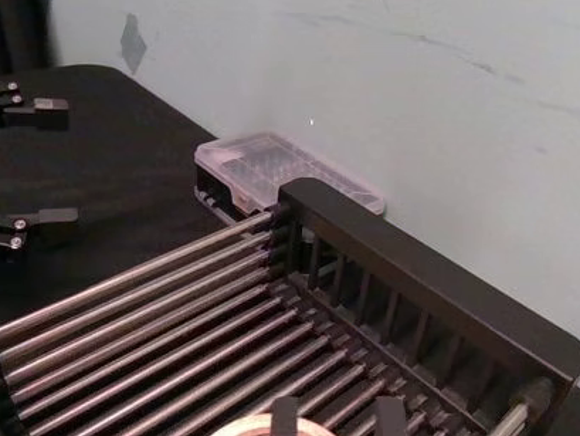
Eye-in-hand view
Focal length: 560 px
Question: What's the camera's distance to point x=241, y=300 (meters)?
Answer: 0.392 meters

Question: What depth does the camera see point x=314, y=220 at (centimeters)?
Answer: 36.2 centimeters

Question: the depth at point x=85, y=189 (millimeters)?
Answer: 530 millimeters

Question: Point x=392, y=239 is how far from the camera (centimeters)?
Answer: 33.5 centimeters

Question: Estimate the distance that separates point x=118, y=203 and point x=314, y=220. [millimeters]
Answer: 228 millimeters

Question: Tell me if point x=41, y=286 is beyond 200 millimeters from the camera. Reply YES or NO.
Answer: YES

